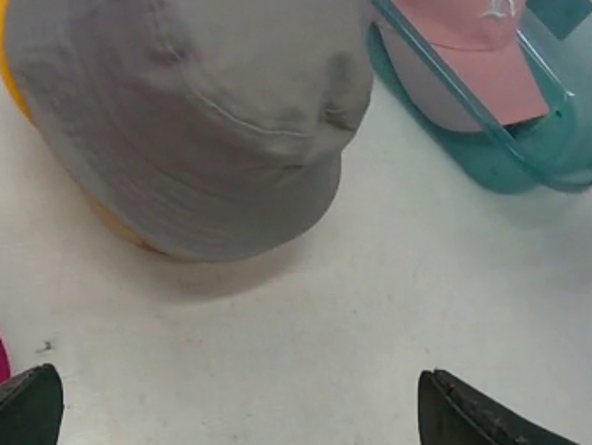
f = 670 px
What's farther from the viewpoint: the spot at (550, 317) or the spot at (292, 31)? The spot at (550, 317).
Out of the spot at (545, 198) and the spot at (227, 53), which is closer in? The spot at (227, 53).
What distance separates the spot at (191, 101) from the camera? 33.7 cm.
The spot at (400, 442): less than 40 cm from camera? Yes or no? No.
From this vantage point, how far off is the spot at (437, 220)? 62.2 cm.
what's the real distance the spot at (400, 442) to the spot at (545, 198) 30.4 cm.
